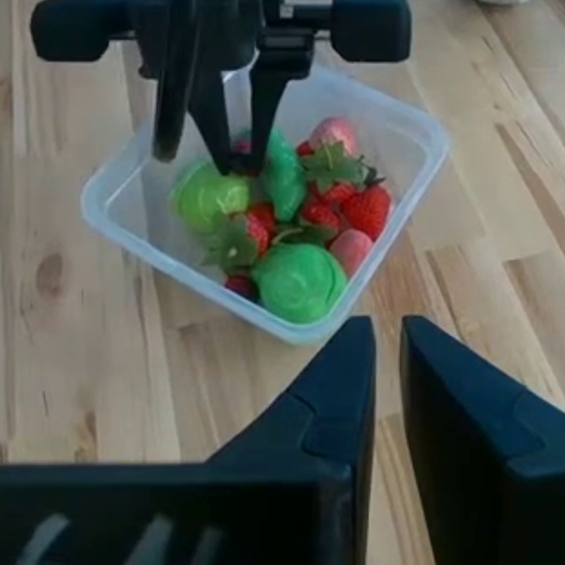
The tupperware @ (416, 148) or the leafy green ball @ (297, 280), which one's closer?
The leafy green ball.

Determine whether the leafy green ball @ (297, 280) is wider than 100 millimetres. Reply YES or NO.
NO.

